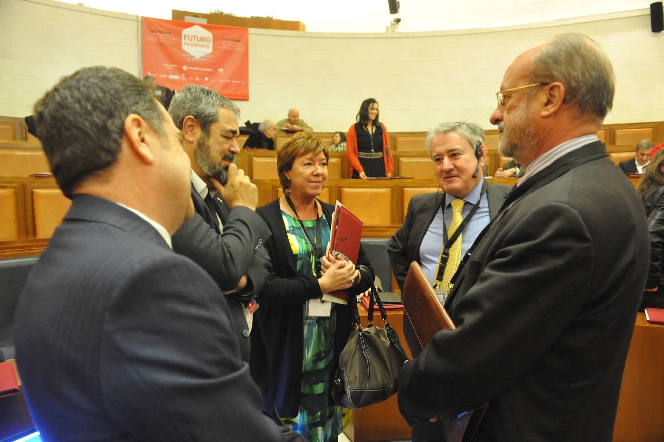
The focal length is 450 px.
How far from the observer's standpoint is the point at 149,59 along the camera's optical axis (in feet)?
23.6

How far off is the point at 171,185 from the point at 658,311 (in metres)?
2.34

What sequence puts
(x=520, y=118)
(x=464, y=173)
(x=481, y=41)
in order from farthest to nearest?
(x=481, y=41) → (x=464, y=173) → (x=520, y=118)

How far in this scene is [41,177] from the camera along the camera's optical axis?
3.46 meters

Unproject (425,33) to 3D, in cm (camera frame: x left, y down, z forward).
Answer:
(-165, -331, 794)

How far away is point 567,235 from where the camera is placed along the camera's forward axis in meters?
0.82

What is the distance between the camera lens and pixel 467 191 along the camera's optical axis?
6.10 ft

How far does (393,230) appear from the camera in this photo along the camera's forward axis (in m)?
3.21

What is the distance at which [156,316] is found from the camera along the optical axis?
527 millimetres

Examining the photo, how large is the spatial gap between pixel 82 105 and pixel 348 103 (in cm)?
786

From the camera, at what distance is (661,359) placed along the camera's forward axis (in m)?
1.97

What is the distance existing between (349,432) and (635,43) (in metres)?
7.87

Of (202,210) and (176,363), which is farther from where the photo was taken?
(202,210)

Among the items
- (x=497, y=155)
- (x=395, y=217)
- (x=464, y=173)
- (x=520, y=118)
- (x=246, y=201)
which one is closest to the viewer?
(x=520, y=118)

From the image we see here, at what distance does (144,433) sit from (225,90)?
7791 mm

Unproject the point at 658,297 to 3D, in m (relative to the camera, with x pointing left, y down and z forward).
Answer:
(-1.75, 0.41, 2.40)

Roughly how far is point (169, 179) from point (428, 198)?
1.51 m

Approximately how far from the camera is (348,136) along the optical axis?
222 inches

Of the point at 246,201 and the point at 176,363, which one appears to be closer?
the point at 176,363

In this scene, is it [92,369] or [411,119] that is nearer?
[92,369]

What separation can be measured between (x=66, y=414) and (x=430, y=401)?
70 cm

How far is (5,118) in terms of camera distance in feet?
20.5

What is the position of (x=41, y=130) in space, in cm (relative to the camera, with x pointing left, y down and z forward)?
(41, -13, 63)
